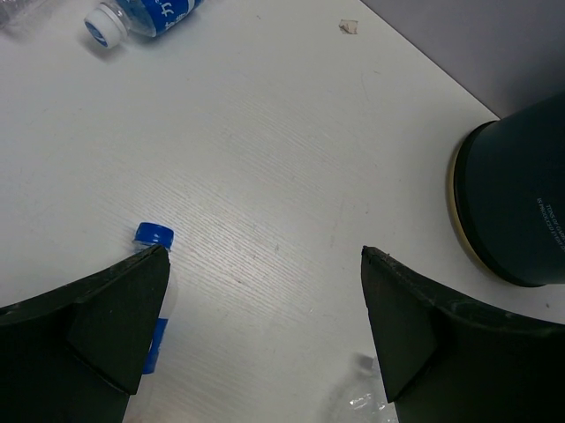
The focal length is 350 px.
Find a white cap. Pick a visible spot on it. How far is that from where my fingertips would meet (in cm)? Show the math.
Where the fingertips would meet: pixel (263, 253), depth: about 14.9 cm
White cap: pixel (104, 25), depth: about 30.1 cm
Forward = object depth - fingertip depth = 30.1 - 14.9 = 15.2 cm
Right of the fingertips: about -14.5 cm
Down from the fingertips: about -18.3 cm
Distance = sqrt(forward^2 + right^2 + down^2) = sqrt(15.2^2 + (-14.5)^2 + (-18.3)^2) = 27.9 cm
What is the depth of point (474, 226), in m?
0.42
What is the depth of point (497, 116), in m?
0.51
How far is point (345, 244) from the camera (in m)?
0.38
